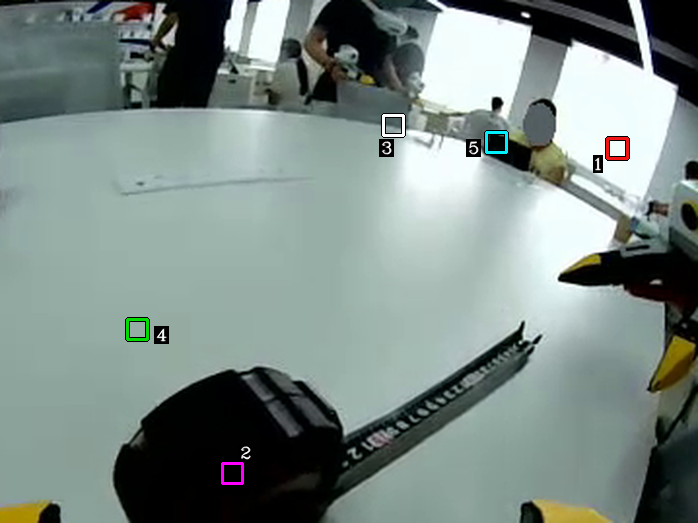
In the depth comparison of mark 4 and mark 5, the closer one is mark 4.
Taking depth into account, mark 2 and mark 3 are 173.5 centimeters apart.
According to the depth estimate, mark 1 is 436.1 centimeters from the camera.
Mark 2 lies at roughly 10.2 centimeters from the camera.
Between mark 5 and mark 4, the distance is 196.7 centimeters.
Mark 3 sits 169.6 centimeters from the camera.
